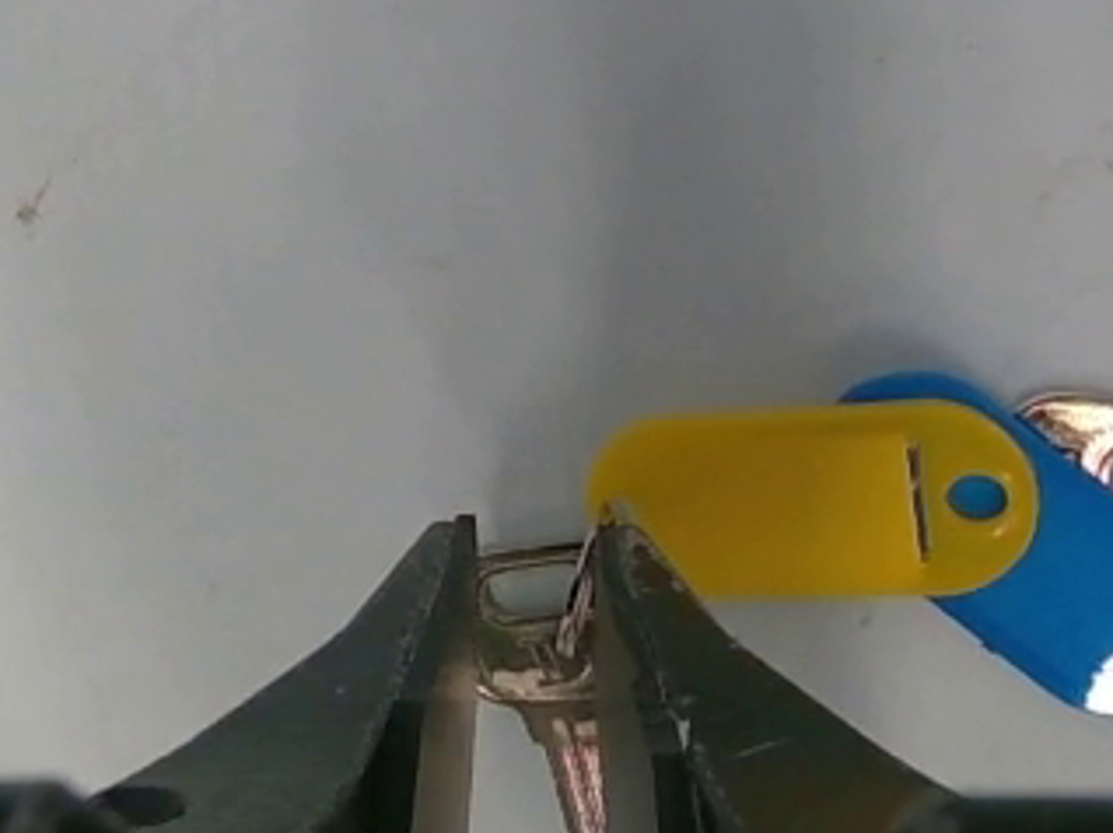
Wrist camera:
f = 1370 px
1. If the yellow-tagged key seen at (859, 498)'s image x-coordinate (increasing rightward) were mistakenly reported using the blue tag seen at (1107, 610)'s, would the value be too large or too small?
Too large
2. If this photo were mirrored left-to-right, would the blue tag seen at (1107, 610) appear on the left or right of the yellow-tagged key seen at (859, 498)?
Left
